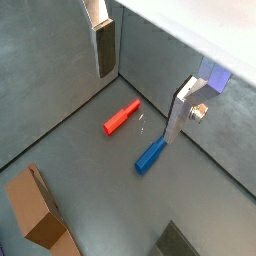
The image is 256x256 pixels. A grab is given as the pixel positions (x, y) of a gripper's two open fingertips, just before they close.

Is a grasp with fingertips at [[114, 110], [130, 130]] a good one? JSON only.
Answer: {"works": true}

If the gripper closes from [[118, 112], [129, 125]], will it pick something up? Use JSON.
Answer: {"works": true}

